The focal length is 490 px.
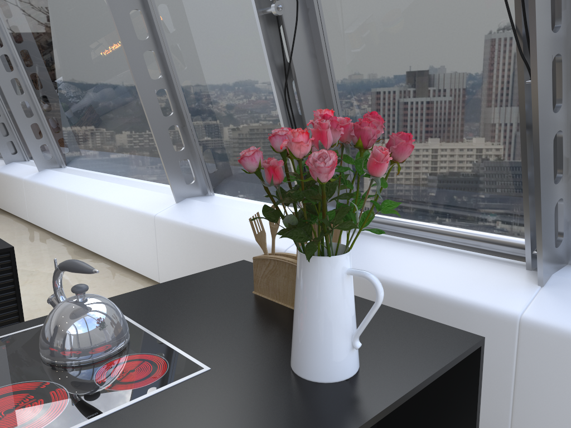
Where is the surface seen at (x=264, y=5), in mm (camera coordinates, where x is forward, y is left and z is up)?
(2556, 108, 1080)

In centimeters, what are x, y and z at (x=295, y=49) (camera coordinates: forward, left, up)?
(263, -5, 88)

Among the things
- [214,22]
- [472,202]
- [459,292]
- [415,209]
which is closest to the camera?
[459,292]

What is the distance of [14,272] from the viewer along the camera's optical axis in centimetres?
231

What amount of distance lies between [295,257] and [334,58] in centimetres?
154

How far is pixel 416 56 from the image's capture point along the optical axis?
2.35 metres

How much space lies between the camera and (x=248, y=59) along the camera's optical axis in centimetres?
320

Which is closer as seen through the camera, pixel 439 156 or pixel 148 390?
pixel 148 390

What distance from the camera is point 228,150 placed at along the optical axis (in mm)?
3809

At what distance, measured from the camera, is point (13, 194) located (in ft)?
22.8

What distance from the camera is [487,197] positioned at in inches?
95.0

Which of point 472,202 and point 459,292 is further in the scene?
point 472,202

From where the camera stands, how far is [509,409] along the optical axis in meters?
2.03

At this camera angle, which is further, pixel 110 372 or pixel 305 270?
pixel 110 372

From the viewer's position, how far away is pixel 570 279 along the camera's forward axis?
206 cm

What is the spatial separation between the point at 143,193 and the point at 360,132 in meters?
3.84

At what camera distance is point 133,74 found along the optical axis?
3.71 m

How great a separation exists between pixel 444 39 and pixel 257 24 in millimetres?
945

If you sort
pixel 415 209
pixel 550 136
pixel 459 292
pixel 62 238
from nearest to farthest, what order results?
pixel 550 136 → pixel 459 292 → pixel 415 209 → pixel 62 238

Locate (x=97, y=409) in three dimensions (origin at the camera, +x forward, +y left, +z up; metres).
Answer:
(1.01, 0.39, -0.40)

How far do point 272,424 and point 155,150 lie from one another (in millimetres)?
4026

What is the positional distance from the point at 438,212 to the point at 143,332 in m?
1.81

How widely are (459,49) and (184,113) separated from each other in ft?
7.87
